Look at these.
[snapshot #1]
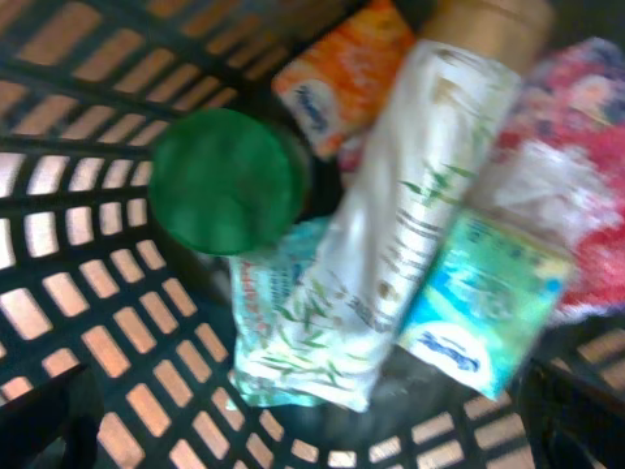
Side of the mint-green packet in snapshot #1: right.
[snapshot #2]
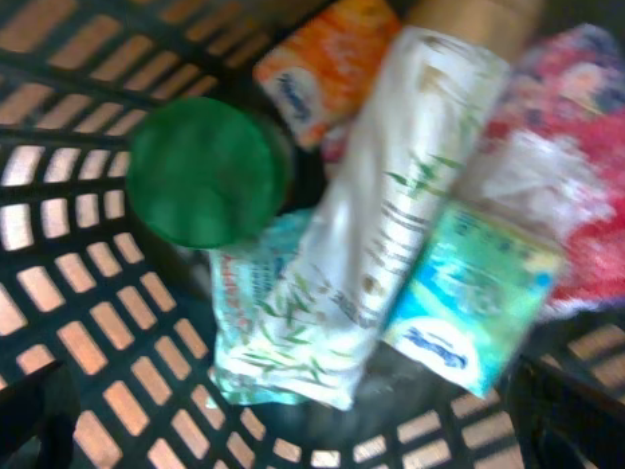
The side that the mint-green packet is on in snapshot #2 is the right.
